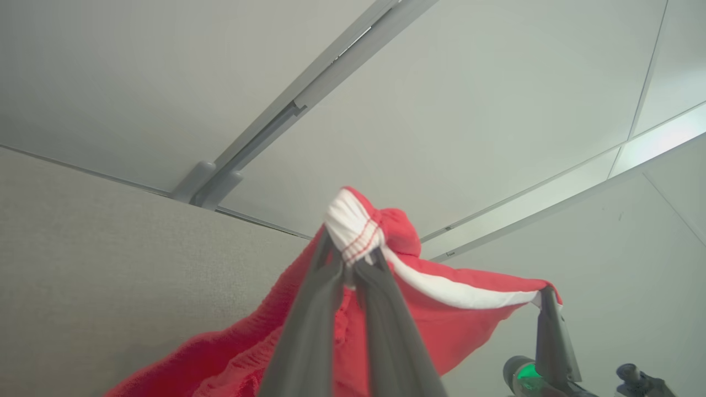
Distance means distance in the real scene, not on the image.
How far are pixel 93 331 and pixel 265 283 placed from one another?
0.221 m

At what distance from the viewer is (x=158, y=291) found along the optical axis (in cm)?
30.2

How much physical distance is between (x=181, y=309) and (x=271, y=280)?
0.503 ft

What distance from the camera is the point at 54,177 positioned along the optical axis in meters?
0.269

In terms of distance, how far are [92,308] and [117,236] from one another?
8.7 centimetres

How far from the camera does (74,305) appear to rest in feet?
0.771

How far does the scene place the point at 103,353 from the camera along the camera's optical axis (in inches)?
9.19

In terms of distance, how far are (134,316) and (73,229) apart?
0.362 ft

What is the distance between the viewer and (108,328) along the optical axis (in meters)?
0.247

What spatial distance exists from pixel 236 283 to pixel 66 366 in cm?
19.8

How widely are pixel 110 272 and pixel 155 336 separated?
0.081 m

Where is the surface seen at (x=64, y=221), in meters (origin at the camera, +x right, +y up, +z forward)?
(-0.297, -0.011, 0.265)

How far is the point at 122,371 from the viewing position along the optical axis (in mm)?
238

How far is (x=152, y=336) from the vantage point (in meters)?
0.273

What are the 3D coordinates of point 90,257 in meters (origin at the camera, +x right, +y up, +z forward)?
(-0.268, -0.047, 0.267)

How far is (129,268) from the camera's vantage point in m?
0.291

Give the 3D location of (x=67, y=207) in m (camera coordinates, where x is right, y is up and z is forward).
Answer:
(-0.304, 0.005, 0.275)

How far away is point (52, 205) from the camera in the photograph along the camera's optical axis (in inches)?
10.43
